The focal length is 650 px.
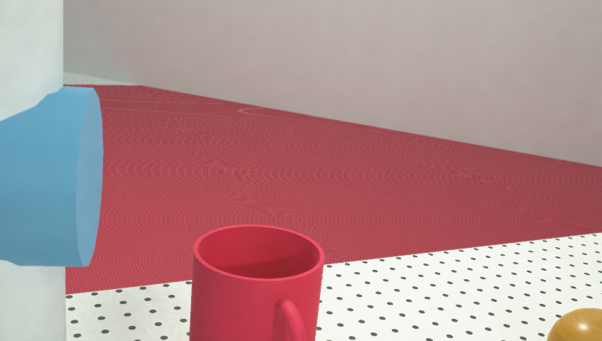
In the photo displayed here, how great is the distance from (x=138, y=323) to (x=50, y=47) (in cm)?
27.7

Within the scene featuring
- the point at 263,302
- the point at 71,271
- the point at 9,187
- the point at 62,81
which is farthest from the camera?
the point at 71,271

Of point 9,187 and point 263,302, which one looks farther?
point 263,302

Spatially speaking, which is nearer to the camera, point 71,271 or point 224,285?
point 224,285

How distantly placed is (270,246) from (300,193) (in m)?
2.237

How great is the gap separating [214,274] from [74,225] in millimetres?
134

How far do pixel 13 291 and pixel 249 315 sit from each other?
150 mm

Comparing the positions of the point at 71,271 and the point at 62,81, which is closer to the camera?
the point at 62,81

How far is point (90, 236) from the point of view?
1.137ft

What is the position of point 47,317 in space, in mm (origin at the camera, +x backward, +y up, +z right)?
(-342, -78, -134)

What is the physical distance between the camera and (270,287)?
1.352 feet

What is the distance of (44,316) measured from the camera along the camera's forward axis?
1.112 feet

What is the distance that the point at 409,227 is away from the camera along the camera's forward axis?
2479 millimetres

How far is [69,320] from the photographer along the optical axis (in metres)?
0.515

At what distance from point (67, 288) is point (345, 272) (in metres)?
1.371

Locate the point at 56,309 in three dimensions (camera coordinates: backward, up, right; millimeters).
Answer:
(-349, -75, -132)

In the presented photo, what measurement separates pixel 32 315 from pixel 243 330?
5.39 inches

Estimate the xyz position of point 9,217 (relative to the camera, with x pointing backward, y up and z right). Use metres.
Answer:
(-0.293, -0.021, -0.132)

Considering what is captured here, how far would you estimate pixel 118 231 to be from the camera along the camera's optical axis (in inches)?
86.51

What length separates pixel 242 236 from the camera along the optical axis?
0.494 metres

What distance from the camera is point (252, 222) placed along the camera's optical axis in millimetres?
2386

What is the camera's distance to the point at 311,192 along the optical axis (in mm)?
2756

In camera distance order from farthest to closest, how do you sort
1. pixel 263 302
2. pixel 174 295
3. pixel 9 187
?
1. pixel 174 295
2. pixel 263 302
3. pixel 9 187
